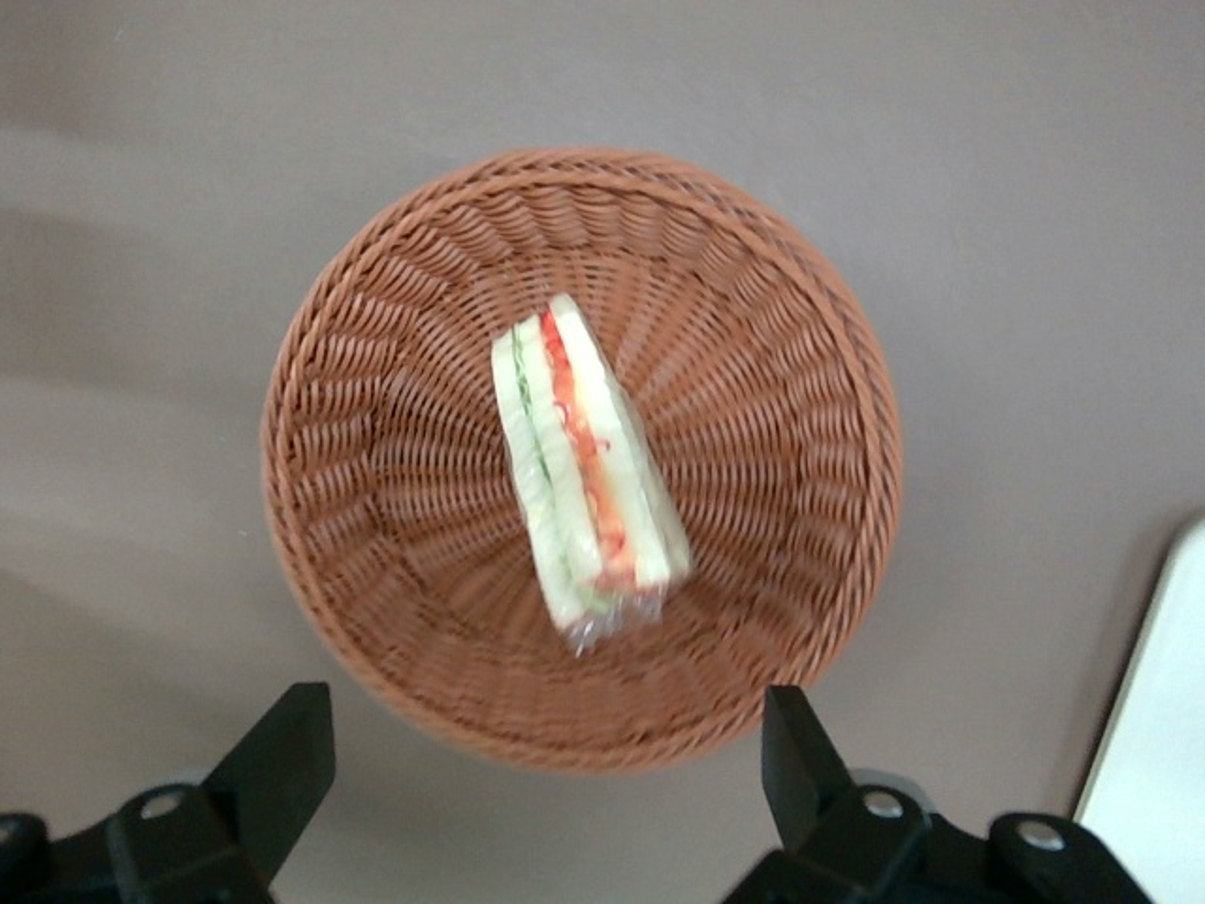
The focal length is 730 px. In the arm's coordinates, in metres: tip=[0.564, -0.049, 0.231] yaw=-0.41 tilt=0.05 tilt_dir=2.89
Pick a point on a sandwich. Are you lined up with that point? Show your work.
Sandwich: at (580, 473)
Spot straight below the gripper: (586, 555)
Error right in the picture ~ -0.003 m
Error up in the picture ~ 0.026 m
Picture right, in the arm's axes = (cos(yaw), sin(yaw)) = (cos(-0.41), sin(-0.41)) = (0.917, -0.399)
Picture up, in the arm's axes = (-sin(yaw), cos(yaw)) = (0.399, 0.917)
Move = error right * picture right + error up * picture up = -0.003 * (0.917, -0.399) + 0.026 * (0.399, 0.917) = (0.008, 0.025) m
Target = tip + move = (0.564, -0.049) + (0.008, 0.025) = (0.572, -0.024) m
Distance to move = sqrt(0.008**2 + 0.025**2) = 0.026 m
Lined up (within 0.02 m)? 0.026 >= 0.02, so no
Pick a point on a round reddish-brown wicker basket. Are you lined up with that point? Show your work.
Round reddish-brown wicker basket: at (360, 547)
Spot straight below the gripper: (586, 555)
Error right in the picture ~ -0.123 m
Error up in the picture ~ -0.026 m
Picture right, in the arm's axes = (cos(yaw), sin(yaw)) = (cos(-0.41), sin(-0.41)) = (0.917, -0.399)
Picture up, in the arm's axes = (-sin(yaw), cos(yaw)) = (0.399, 0.917)
Move = error right * picture right + error up * picture up = -0.123 * (0.917, -0.399) + (-0.026) * (0.399, 0.917) = (-0.123, 0.025) m
Target = tip + move = (0.564, -0.049) + (-0.123, 0.025) = (0.441, -0.024) m
Distance to move = sqrt((-0.123)**2 + 0.025**2) = 0.126 m
Lined up (within 0.02 m)? 0.126 >= 0.02, so no
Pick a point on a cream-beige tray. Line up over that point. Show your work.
Cream-beige tray: at (1158, 756)
Spot straight below the gripper: (586, 555)
Error right in the picture ~ 0.309 m
Error up in the picture ~ -0.155 m
Picture right, in the arm's axes = (cos(yaw), sin(yaw)) = (cos(-0.41), sin(-0.41)) = (0.917, -0.399)
Picture up, in the arm's axes = (-sin(yaw), cos(yaw)) = (0.399, 0.917)
Move = error right * picture right + error up * picture up = 0.309 * (0.917, -0.399) + (-0.155) * (0.399, 0.917) = (0.222, -0.265) m
Target = tip + move = (0.564, -0.049) + (0.222, -0.265) = (0.786, -0.314) m
Distance to move = sqrt(0.222**2 + (-0.265)**2) = 0.346 m
Lined up before the move (within 0.02 m)? 0.346 >= 0.02, so no
